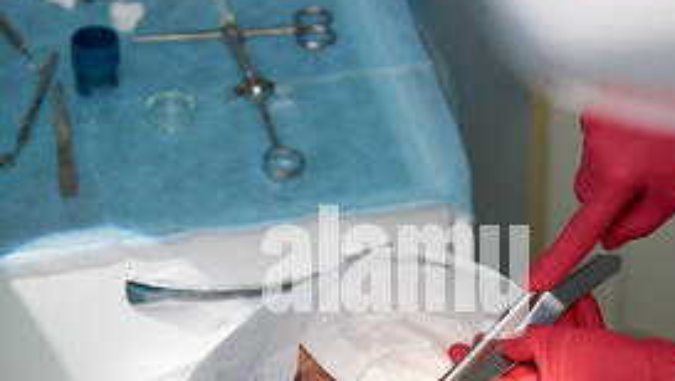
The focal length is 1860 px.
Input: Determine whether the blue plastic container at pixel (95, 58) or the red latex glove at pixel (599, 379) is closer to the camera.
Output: the red latex glove
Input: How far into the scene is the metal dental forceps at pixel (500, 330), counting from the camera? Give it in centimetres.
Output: 111.5 cm
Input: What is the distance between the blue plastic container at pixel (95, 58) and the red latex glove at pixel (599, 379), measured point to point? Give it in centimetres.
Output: 43.8 cm
